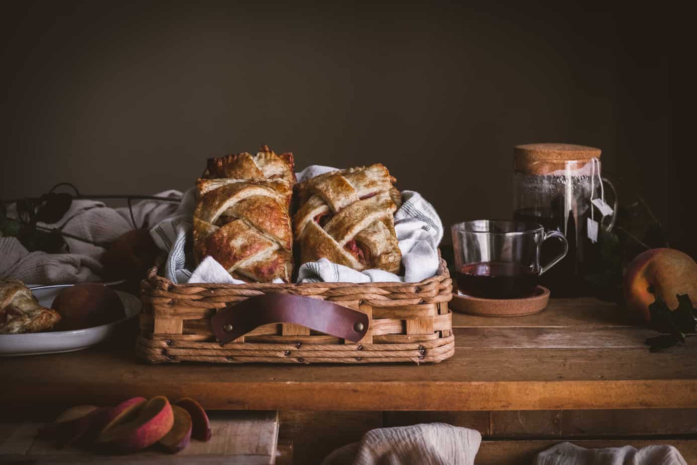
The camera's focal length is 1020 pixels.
the golden brown pastry crust at (246,215) width estimate ... 92 millimeters
nearer the camera, the wicker basket or the wooden saucer ... the wicker basket
the wicker basket measured length ... 289 millimeters
point-to-point distance the golden brown pastry crust at (246,215)–the wooden saucer at (500,305) ... 296 millimeters
length of the cork lid on jar ... 97 millimeters
